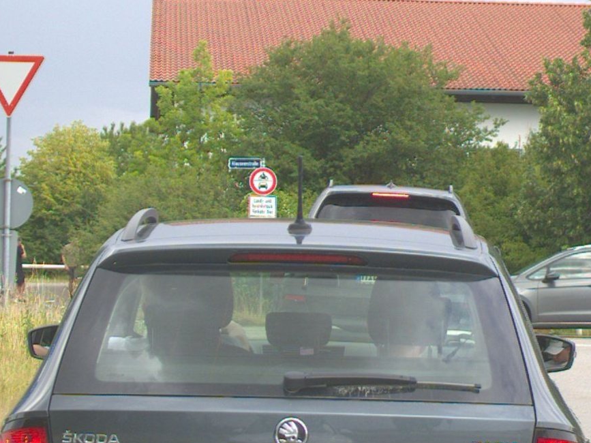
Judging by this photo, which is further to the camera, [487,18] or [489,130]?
[487,18]

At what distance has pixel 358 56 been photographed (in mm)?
56810

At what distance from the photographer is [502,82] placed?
66.8 meters

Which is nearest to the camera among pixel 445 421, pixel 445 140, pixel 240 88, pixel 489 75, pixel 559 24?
pixel 445 421

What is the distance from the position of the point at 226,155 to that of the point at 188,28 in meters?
12.5

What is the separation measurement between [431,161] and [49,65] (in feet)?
103

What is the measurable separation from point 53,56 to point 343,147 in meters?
30.6

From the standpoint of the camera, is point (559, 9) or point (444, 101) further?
point (559, 9)

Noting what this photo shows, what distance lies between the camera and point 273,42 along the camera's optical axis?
71.2m

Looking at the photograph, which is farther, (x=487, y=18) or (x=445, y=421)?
(x=487, y=18)

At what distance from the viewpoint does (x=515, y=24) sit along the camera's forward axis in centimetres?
7566

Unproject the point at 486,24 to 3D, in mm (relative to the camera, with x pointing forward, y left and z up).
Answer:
(75422, -6183, 6337)

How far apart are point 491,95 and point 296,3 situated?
12444mm

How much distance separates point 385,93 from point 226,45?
5.79 meters

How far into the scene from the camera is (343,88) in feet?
190

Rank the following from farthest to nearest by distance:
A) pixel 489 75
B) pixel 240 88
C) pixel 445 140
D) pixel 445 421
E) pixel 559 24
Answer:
pixel 559 24 → pixel 489 75 → pixel 240 88 → pixel 445 140 → pixel 445 421

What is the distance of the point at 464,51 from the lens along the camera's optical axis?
71072 mm

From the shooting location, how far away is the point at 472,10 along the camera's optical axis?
77.8m

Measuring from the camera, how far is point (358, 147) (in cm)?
5733

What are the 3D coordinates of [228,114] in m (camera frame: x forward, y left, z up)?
(61.81, 1.77, 2.81)

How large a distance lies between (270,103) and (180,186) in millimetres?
3645

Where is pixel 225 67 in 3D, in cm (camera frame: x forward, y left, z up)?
(6154, 183, 403)

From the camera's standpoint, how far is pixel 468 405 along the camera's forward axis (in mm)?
5546
